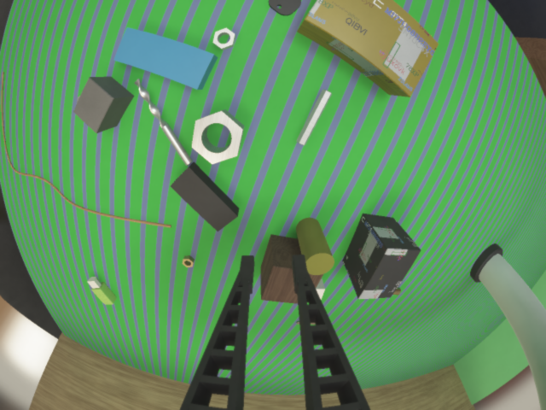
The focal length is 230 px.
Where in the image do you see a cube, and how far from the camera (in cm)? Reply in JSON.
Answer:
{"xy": [281, 270], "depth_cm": 19.8}

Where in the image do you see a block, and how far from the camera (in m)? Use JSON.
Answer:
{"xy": [206, 197], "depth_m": 0.198}

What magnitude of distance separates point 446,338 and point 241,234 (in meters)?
0.770

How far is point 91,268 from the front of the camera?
0.260 metres

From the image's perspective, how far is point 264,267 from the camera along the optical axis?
0.234 metres

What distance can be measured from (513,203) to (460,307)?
302mm

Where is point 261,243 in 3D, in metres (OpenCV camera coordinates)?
(-0.013, 0.042, 0.245)

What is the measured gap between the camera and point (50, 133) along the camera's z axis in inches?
6.44

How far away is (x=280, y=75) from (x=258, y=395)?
808mm

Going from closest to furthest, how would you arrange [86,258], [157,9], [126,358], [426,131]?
1. [157,9]
2. [426,131]
3. [86,258]
4. [126,358]

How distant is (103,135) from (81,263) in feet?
0.728

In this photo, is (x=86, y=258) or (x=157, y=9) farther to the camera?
(x=86, y=258)

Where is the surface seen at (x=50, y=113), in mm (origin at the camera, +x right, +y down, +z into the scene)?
(-255, -105, 153)

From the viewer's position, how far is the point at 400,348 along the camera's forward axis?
0.449 meters

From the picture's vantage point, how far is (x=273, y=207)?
0.739ft

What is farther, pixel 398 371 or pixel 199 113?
pixel 398 371

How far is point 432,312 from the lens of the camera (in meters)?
0.370

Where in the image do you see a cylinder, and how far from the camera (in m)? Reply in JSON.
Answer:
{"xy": [314, 247], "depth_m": 0.191}

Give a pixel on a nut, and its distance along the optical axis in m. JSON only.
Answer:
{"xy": [209, 148], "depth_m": 0.180}

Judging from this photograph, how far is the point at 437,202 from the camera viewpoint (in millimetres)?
234

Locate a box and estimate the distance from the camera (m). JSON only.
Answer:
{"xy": [379, 256], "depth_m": 0.189}

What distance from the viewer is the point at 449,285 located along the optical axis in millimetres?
328
